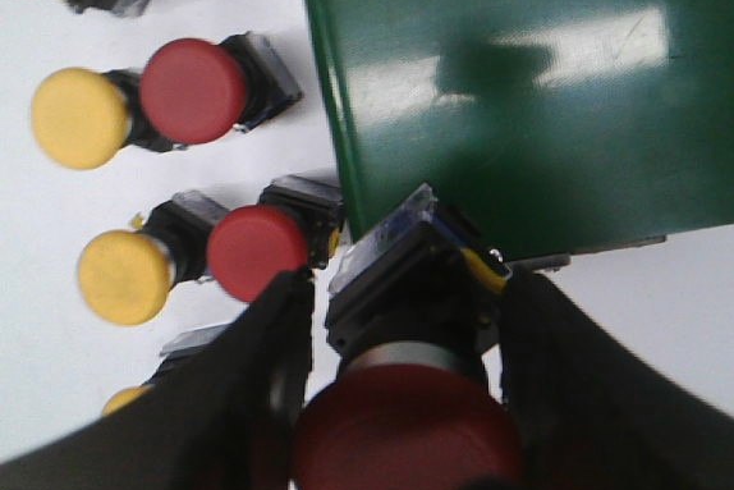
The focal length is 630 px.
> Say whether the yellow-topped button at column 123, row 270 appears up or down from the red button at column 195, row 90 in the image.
Down.
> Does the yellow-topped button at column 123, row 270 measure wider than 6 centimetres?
Nope.
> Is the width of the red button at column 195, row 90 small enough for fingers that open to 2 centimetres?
Nope.
